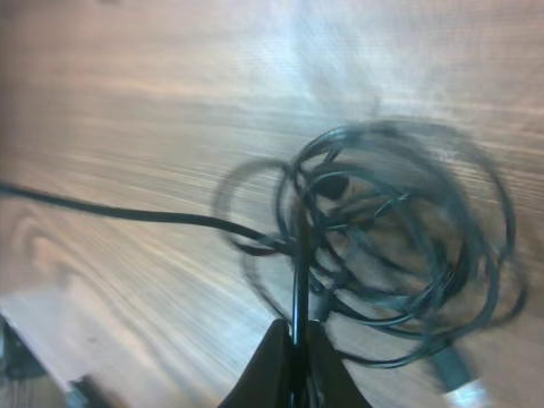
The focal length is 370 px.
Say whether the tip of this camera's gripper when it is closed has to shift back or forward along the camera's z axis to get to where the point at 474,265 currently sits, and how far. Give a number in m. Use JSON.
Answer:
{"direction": "forward", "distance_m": 0.079}

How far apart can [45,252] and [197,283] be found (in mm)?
349

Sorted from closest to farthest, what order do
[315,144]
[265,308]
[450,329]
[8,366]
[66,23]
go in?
1. [450,329]
2. [315,144]
3. [265,308]
4. [66,23]
5. [8,366]

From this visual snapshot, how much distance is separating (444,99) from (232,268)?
19.3 cm

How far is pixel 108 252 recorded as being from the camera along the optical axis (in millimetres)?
428

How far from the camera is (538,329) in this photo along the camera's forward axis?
159 millimetres

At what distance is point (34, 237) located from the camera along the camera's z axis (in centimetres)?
58.2

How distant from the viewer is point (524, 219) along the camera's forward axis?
0.529 ft

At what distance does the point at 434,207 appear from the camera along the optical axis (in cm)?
18.4

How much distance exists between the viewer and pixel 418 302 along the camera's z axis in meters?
0.191

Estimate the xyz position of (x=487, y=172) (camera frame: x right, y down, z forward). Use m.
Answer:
(0.105, -0.015, 0.171)

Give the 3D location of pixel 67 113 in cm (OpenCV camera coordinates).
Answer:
(-26.0, -11.5, 48.5)

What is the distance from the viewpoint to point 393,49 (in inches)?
7.87

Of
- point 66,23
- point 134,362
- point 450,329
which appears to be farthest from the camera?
point 66,23

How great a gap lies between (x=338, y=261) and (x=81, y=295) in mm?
390

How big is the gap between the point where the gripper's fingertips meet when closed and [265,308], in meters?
0.182

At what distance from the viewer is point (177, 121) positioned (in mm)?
333

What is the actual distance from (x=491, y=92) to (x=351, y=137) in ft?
0.253

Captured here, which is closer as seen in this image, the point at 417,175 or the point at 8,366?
the point at 417,175

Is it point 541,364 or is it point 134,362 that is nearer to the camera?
point 541,364

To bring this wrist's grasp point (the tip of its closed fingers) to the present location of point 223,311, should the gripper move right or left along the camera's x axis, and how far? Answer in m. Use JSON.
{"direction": "left", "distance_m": 0.045}

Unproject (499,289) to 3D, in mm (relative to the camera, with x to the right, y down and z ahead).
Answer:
(110, 41, 169)

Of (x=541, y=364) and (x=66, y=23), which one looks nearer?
(x=541, y=364)

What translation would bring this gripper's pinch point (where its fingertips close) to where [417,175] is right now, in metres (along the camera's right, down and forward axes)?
(0.071, -0.050, 0.095)

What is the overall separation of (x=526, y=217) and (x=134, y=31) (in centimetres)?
38.0

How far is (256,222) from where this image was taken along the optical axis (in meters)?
0.273

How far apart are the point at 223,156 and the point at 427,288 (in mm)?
180
